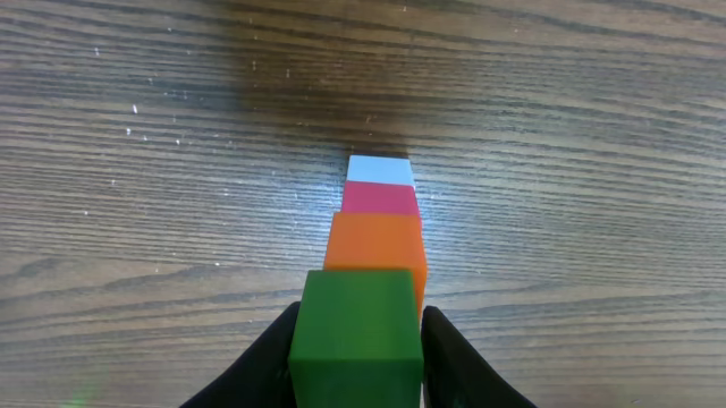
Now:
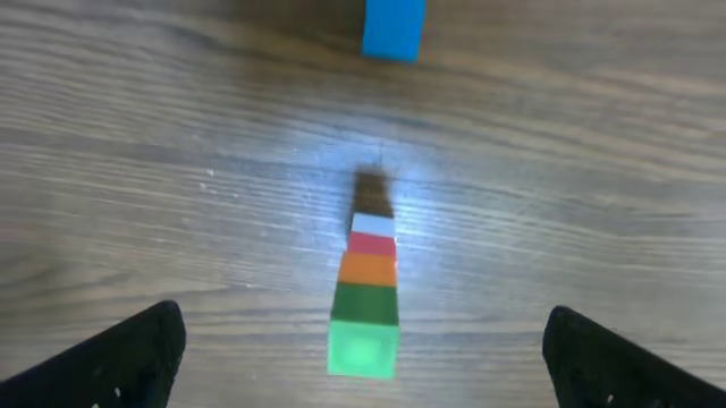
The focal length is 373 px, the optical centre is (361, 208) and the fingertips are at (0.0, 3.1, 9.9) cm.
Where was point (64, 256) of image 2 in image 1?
out of view
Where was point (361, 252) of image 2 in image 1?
[364, 210]
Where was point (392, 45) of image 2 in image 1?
out of view
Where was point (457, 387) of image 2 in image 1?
[497, 368]
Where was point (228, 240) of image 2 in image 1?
[178, 206]
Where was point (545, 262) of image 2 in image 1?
[620, 207]
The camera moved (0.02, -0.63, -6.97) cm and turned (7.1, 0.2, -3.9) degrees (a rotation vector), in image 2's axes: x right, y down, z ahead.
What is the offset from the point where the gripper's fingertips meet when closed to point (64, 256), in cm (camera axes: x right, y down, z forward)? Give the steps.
In image 1: out of view, so can't triangulate
Depth ≈ 24.9 cm
Right of the camera ≈ -20.1 cm
Down from the camera ≈ 3.3 cm
From the fingertips = (right, down, depth) - fingertips = (-20.1, 3.3, 24.9) - (0.0, 3.1, 9.9) = (-20.1, 0.2, 15.0) cm
If I closed now, would that point be between the fingertips? no
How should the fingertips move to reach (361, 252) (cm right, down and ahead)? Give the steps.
In image 1: (364, 210)
Lens distortion: small
Without the rotation = (364, 210) rotated by (-7.1, -0.2, 3.9) degrees = (361, 257)
Shift in y = 257 - 252 = 5 px, too small to triangulate
Depth ≈ 18.3 cm
Right of the camera = (x - centre x) × depth / focal length = (361 - 361) × 18.3 / 373 = 0.0 cm
Down from the camera = (y - centre y) × depth / focal length = (252 - 208) × 18.3 / 373 = 2.2 cm
From the fingertips = (right, down, depth) - fingertips = (0.0, 2.2, 18.3) - (0.0, 3.1, 9.9) = (0.0, -0.9, 8.4) cm
If I closed now, would that point be between the fingertips? no
